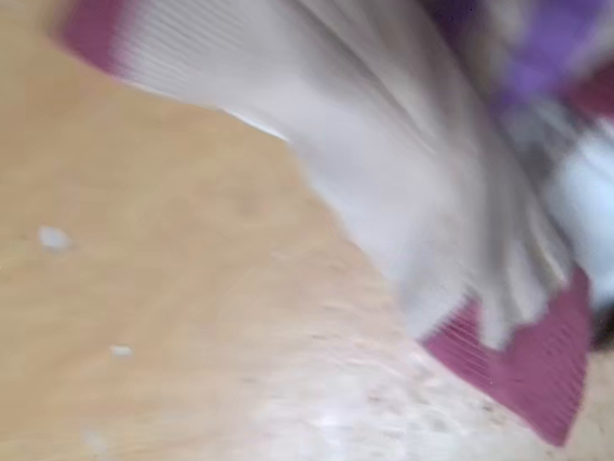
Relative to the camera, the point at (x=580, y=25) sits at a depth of 10.9 centimetres.
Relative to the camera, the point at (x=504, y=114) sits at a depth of 12.5 centimetres.
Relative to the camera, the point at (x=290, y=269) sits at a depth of 18.0 centimetres.
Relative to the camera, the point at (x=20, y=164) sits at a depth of 19.6 centimetres.
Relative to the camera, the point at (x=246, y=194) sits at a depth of 17.5 centimetres.
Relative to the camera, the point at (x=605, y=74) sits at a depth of 12.6 centimetres.
